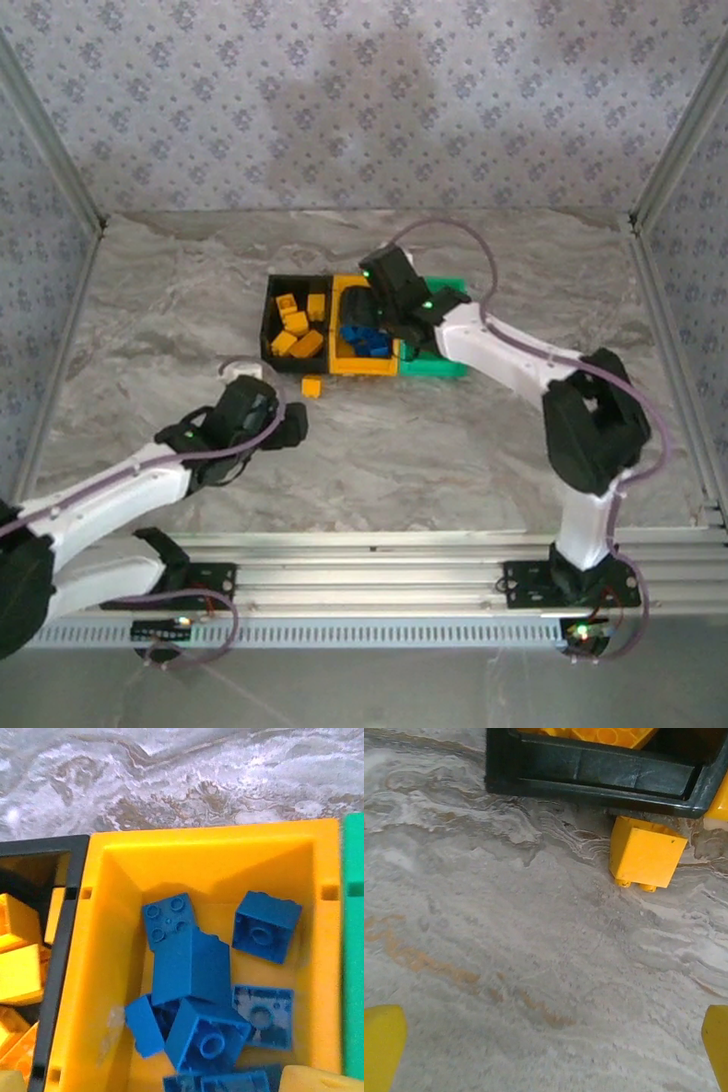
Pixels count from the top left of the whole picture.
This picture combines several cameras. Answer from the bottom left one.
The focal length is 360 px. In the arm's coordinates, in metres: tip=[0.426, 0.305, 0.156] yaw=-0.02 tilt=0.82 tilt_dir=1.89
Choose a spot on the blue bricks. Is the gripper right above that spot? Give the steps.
Blue bricks: pixel (193, 976)
Where the gripper would land: (216, 1076)
Gap right in the image ≈ -0.006 m
Gap up in the image ≈ 0.049 m
Image right, in the arm's axes = (cos(yaw), sin(yaw)) = (cos(-0.02), sin(-0.02)) = (1.000, -0.020)
Image up, in the arm's axes = (-sin(yaw), cos(yaw)) = (0.020, 1.000)
Move = gap right × image right + gap up × image up = -0.006 × (1.000, -0.020) + 0.049 × (0.020, 1.000) = (-0.005, 0.049) m
Goal = tip + move = (0.426, 0.305) + (-0.005, 0.049) = (0.421, 0.354) m
Distance to move = √((-0.005)² + 0.049²) = 0.049 m
Lined up (within 0.02 m)? 0.049 ≥ 0.02, so no
